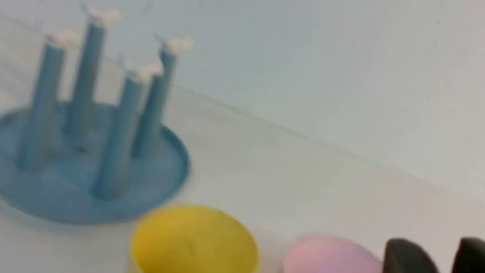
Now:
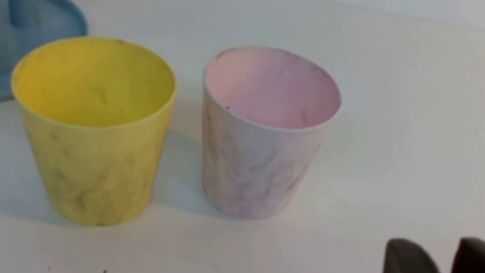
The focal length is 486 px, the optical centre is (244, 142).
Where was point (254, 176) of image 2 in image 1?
out of view
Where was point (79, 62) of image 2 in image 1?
[183, 223]
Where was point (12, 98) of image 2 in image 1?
[117, 224]
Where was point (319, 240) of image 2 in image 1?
out of view
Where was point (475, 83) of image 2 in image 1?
out of view
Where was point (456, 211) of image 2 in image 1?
out of view
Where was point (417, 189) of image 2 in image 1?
out of view
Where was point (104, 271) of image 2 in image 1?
out of view
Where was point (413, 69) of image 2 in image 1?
hidden
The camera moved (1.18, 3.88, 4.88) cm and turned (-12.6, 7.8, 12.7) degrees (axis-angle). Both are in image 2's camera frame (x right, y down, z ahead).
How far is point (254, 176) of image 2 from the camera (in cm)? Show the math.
In image 1: out of view, so can't triangulate
Depth by eye ≈ 27.2 cm
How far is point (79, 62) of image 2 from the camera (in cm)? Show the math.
In image 1: (183, 223)
Lens distortion: small
Without the rotation = (183, 223) rotated by (12.6, -7.8, -12.7) degrees = (124, 136)
Disparity in y = 136 - 62 = 74 px
Pixels from centre = 136 - 142 = -6 px
Depth = (focal length · move down - pixels from centre · move ahead) / disparity = (486 · 3.88 - (-6) · 4.88) / 74 = (1885.68 - (-29.28)) / 74 = 1914.96 / 74 = 25.9 cm
